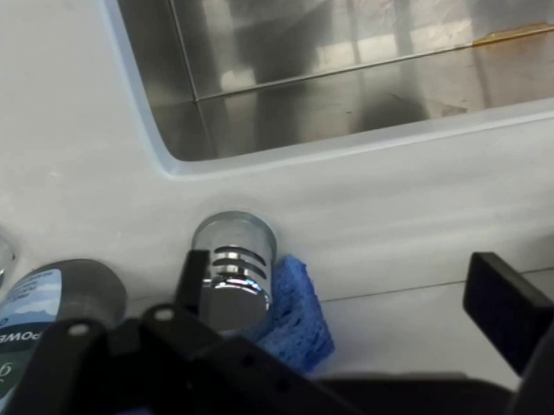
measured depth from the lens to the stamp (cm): No stamp in view.
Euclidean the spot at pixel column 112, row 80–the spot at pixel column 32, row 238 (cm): 10.1
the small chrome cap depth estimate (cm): 20.9
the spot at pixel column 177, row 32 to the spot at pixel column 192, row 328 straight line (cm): 31.4
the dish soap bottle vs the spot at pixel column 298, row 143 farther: spot at pixel column 298, row 143
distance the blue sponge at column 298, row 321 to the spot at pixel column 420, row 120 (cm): 12.6
